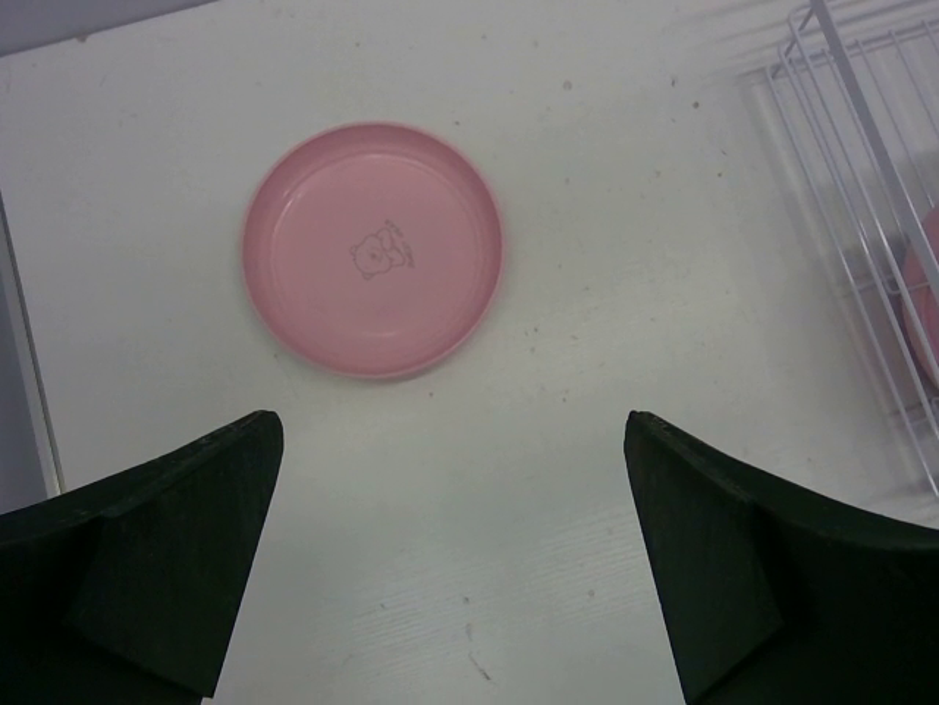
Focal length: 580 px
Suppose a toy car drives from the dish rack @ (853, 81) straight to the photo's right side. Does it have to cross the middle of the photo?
no
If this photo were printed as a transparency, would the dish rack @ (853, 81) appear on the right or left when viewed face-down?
left
